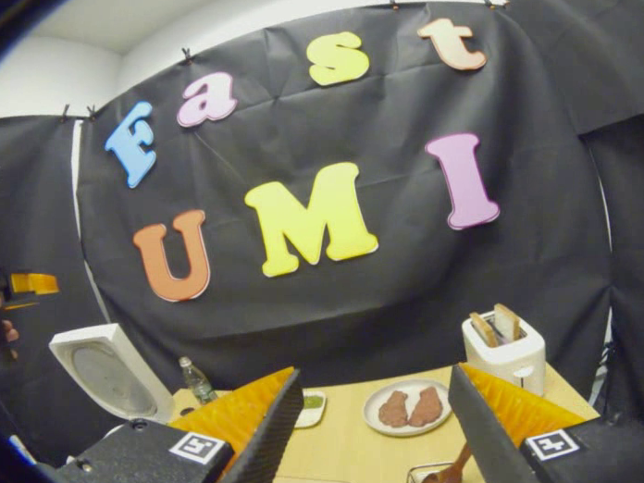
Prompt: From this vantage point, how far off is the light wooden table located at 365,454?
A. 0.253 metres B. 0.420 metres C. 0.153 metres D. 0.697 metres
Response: B

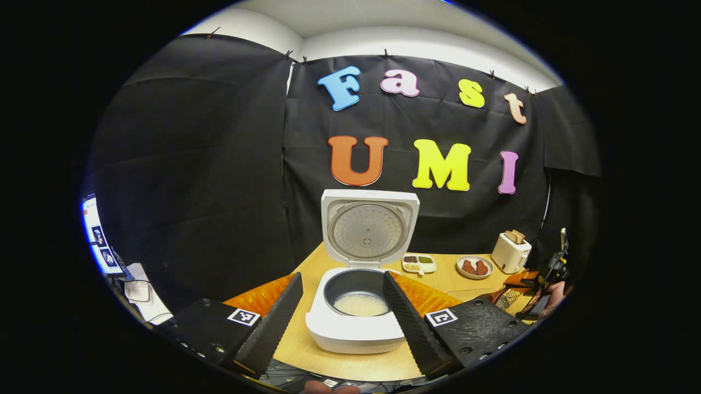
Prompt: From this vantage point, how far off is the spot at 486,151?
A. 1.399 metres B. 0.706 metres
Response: B

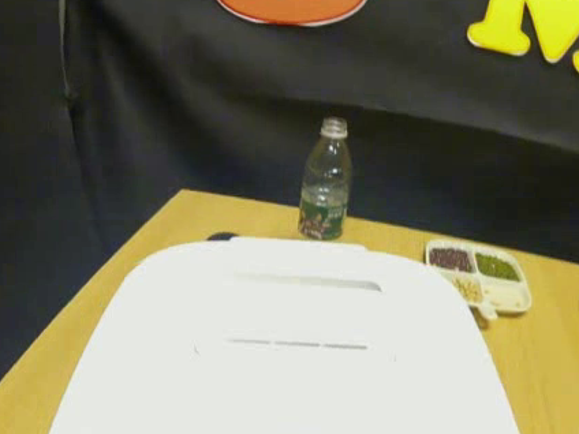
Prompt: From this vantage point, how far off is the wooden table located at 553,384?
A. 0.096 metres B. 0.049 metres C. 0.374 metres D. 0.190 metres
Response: C

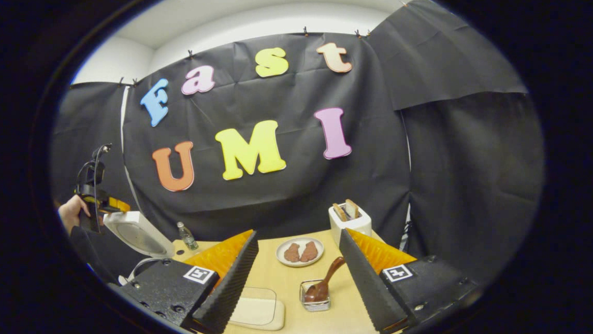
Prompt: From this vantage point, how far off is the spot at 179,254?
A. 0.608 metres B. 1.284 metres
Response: A

